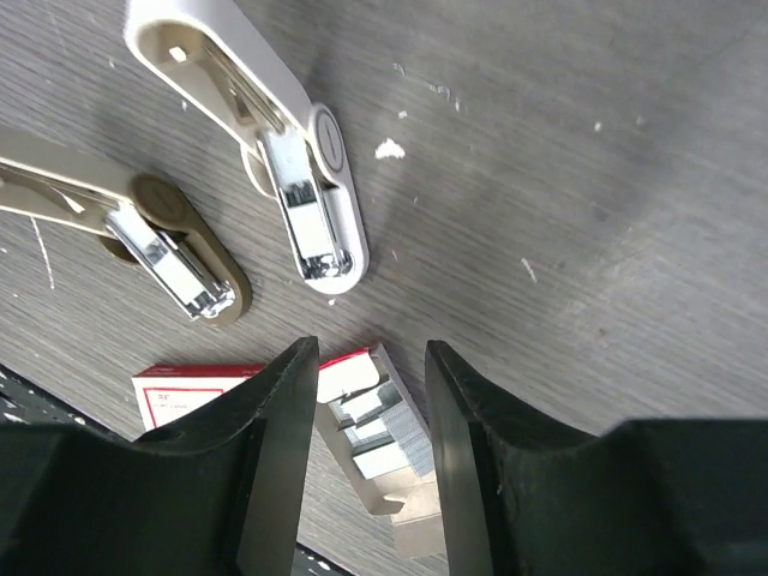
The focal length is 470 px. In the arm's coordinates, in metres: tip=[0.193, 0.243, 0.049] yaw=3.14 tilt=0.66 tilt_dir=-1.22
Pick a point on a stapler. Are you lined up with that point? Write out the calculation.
Stapler: pixel (201, 45)
Spot straight below the gripper: (397, 314)
Error right in the image ≈ -0.035 m
Error up in the image ≈ 0.085 m
Image right, in the arm's axes = (cos(yaw), sin(yaw)) = (cos(3.14), sin(3.14)) = (-1.000, 0.002)
Image up, in the arm's axes = (-sin(yaw), cos(yaw)) = (-0.002, -1.000)
Move = error right * image right + error up * image up = -0.035 * (-1.000, 0.002) + 0.085 * (-0.002, -1.000) = (0.035, -0.085) m
Goal = tip + move = (0.193, 0.243) + (0.035, -0.085) = (0.228, 0.158) m
Length of the move = sqrt(0.035^2 + (-0.085)^2) = 0.092 m
Lined up (within 0.02 m)? 0.092 >= 0.02, so no
